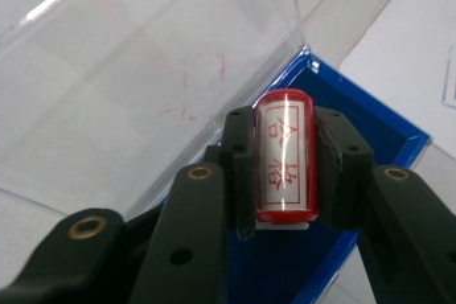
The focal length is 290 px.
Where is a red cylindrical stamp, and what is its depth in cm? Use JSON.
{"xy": [284, 127], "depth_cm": 10.3}
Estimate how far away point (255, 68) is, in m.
0.175
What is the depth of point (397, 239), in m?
0.063
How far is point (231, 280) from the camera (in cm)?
12.8
